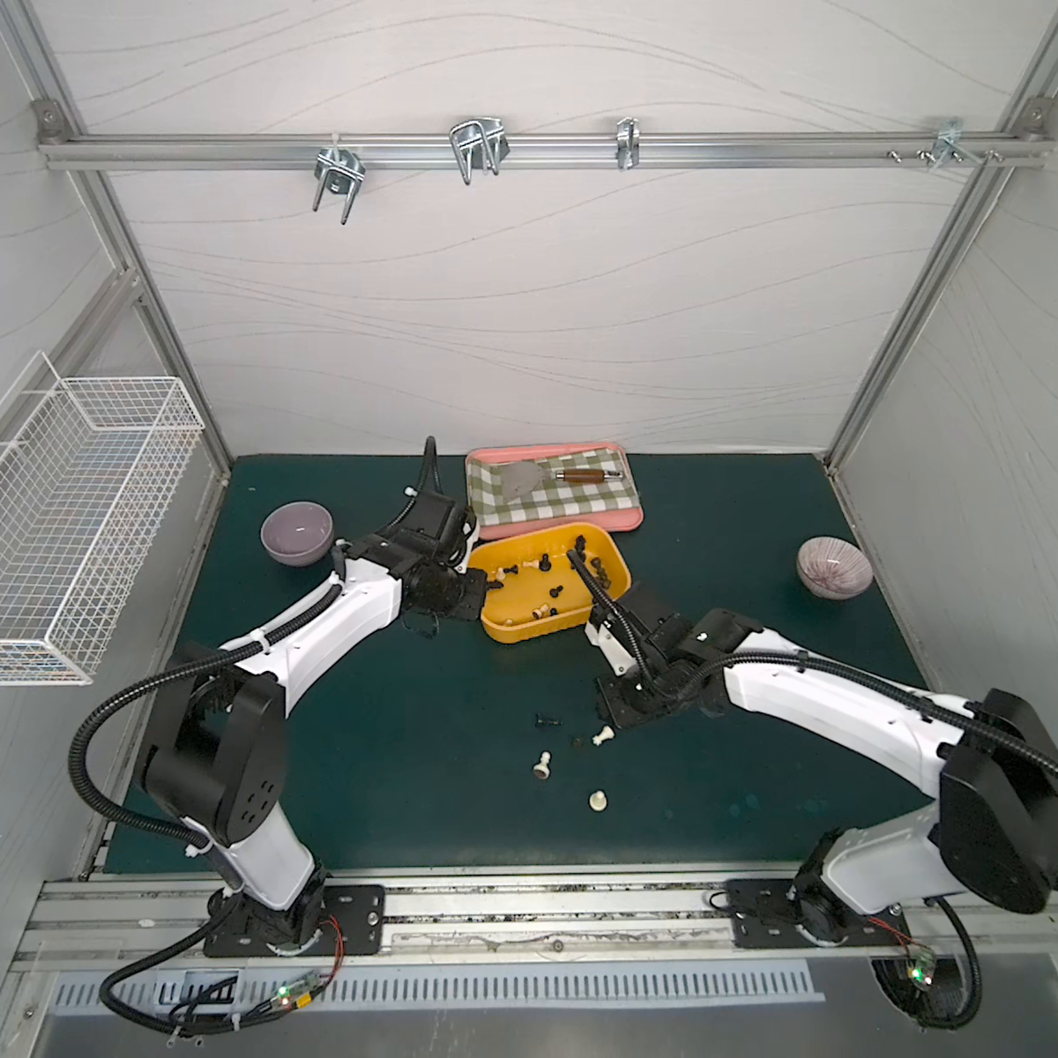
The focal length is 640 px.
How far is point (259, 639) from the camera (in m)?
0.49
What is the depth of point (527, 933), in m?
0.74
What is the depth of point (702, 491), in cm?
118.9
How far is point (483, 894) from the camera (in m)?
0.78
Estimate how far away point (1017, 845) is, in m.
0.43
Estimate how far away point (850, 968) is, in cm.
72.5
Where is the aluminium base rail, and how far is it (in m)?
(72, 924), 0.761 m
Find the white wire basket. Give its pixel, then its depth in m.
(21, 559), 0.696 m
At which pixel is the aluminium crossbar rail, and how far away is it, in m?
(58, 151), 0.781 m
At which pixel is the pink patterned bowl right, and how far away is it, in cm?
(829, 567), 106.0 cm
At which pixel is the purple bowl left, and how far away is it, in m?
(299, 532), 1.078 m
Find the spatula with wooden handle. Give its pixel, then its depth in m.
(517, 478), 1.192 m
